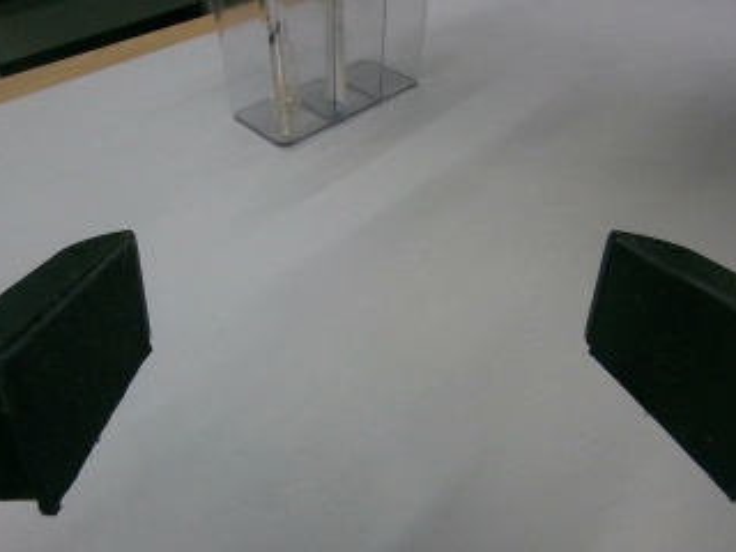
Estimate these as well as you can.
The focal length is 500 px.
Along the viewing direction, how far away is the spot at [233, 205]? Give it in millimeters. -> about 267 mm
Give me the range from the camera to the spot at [394, 90]. Give it in millimeters. -> about 351 mm
Can you tell if the spot at [541, 341] is closer to the camera than the spot at [198, 231]? Return a boolean. -> true
How far apart, point to point, are the spot at [233, 205] and the spot at [394, 90]? Give it in millimeters. -> about 154 mm
Can you tell if the spot at [520, 302] is more than 170 mm away from the camera? Return a boolean. -> true
From the camera's viewpoint, is the spot at [60, 403] closer in than the spot at [679, 97]? Return a boolean. -> true
If you stretched a string from the spot at [198, 231] straight to the spot at [60, 403], how long would it be? Give it in millimeters. -> about 197 mm
